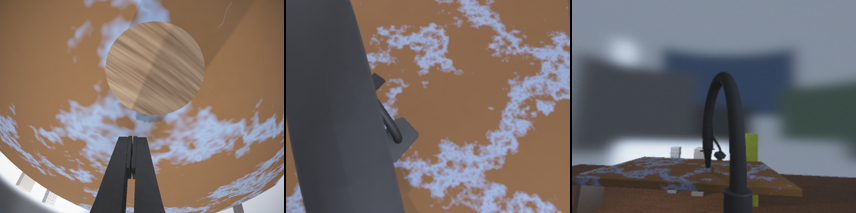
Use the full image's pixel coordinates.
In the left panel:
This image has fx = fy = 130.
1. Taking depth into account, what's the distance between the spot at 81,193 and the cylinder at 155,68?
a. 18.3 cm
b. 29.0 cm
b
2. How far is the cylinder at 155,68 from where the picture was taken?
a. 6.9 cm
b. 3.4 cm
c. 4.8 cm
c
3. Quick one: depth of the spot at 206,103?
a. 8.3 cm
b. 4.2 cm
a
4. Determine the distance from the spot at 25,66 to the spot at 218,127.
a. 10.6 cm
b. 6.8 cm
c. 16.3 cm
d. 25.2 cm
c
